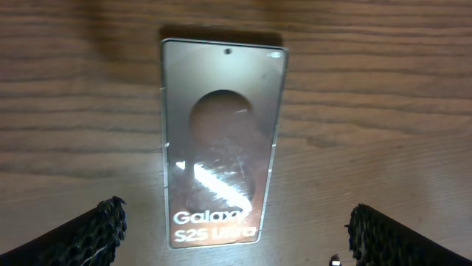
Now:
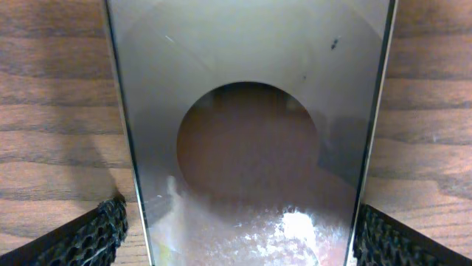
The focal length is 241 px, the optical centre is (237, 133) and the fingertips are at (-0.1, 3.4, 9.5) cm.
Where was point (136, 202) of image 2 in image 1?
[161, 152]
